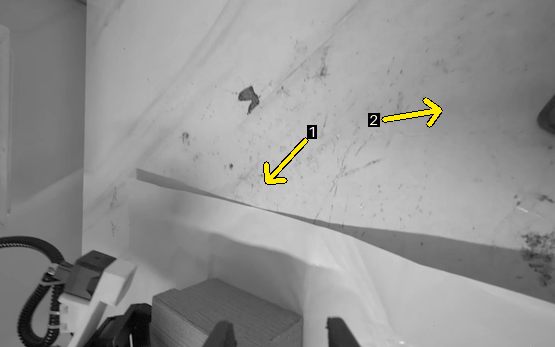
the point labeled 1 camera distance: 26.5 cm
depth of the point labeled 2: 17.8 cm
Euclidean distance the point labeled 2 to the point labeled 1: 15.5 cm
